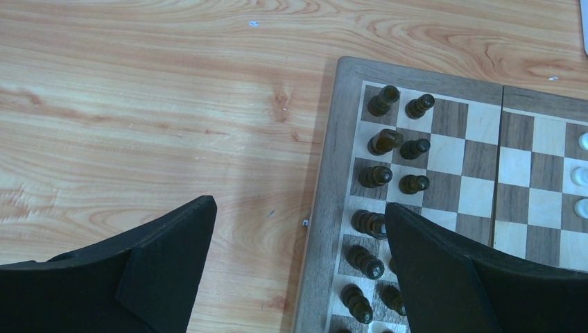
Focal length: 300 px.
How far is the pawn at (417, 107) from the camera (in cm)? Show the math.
Actual size ≈ 2.5 cm
Endpoints: (406, 113), (434, 99)
Size in the image = √((434 - 406)² + (113 - 99)²) = 31 px
Depth = focal length · actual size / size in the image = 300 · 2.5 / 31 = 24.2 cm
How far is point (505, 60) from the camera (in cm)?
28.3
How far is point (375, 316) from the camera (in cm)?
22.7
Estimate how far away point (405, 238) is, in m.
0.117
